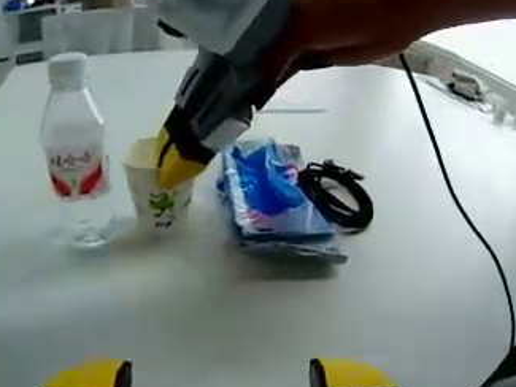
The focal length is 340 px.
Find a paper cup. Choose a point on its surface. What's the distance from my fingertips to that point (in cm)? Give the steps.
Where the fingertips would meet: at (213, 345), depth ≈ 12.4 cm
Paper cup: at (159, 206), depth ≈ 30.0 cm
Forward = object depth - fingertip depth = 30.0 - 12.4 = 17.6 cm
Right of the fingertips ≈ -5.2 cm
Down from the fingertips ≈ -5.9 cm
Total distance = √(forward² + right² + down²) = √(17.6² + (-5.2)² + (-5.9)²) = 19.3 cm
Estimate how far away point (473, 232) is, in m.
0.381
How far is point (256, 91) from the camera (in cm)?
20.3
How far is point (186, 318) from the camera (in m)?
0.254
